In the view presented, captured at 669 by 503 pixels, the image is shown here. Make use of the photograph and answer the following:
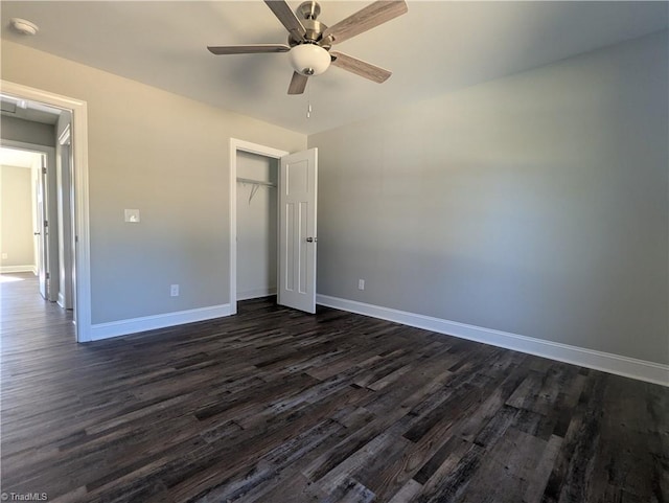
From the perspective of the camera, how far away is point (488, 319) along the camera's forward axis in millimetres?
3021

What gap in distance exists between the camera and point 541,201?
269cm

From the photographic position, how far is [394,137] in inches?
145

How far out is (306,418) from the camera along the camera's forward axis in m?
1.76

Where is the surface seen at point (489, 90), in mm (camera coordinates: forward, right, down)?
(2949, 1504, -1560)

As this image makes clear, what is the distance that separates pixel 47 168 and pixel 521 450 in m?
6.03

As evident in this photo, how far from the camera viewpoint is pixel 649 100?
88.6 inches

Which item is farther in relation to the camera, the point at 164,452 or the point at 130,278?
the point at 130,278

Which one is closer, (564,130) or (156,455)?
(156,455)

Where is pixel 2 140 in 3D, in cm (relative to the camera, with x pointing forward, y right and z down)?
(371, -405, -135)

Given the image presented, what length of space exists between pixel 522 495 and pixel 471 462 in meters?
0.22

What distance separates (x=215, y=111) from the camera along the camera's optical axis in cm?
365

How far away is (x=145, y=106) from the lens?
313 cm

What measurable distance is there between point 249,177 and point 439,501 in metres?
4.63

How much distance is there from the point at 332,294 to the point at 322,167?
6.20ft

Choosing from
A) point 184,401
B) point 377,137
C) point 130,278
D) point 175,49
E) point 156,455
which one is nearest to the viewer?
point 156,455

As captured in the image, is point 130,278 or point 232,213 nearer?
point 130,278

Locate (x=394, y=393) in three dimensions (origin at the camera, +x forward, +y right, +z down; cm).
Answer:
(205, 41, 96)

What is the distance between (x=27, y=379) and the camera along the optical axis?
2146 mm

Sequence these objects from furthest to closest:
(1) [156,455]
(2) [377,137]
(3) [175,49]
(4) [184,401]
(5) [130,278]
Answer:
(2) [377,137] → (5) [130,278] → (3) [175,49] → (4) [184,401] → (1) [156,455]

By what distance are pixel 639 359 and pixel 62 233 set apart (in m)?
6.26

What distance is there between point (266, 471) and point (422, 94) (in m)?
3.49

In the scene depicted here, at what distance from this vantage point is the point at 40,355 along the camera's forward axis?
8.44 feet
